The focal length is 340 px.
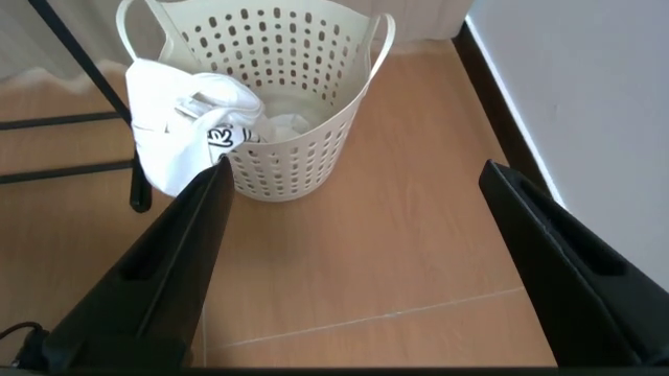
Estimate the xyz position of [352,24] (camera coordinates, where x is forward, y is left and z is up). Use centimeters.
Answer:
(69.3, -4.4, 33.9)

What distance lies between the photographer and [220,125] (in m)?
0.515

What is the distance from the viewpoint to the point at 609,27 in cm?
63.1

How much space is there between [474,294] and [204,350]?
0.598 metres

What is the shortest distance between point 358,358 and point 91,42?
1073 mm

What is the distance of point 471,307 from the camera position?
29.62 inches

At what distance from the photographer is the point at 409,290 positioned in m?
0.762

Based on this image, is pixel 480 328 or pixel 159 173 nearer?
pixel 159 173

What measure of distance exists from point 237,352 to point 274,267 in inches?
7.33

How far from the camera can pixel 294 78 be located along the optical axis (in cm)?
88.5

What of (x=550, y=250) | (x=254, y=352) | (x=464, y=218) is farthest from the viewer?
(x=464, y=218)

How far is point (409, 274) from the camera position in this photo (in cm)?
78.0

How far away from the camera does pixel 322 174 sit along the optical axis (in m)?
0.745

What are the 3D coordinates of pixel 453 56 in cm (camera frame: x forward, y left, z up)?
(113.4, -41.1, 44.7)

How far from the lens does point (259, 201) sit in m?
0.833

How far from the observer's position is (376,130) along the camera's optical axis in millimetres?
964

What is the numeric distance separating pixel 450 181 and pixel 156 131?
0.708 metres

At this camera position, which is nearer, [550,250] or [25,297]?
[550,250]

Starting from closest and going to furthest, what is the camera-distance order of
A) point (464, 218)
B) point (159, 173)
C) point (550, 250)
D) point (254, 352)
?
point (550, 250), point (159, 173), point (254, 352), point (464, 218)

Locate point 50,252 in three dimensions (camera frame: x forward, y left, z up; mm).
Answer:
(749, 633, -143)

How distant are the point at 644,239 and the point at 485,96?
0.560 meters

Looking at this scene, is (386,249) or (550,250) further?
(386,249)

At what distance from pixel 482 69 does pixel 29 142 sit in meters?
1.278
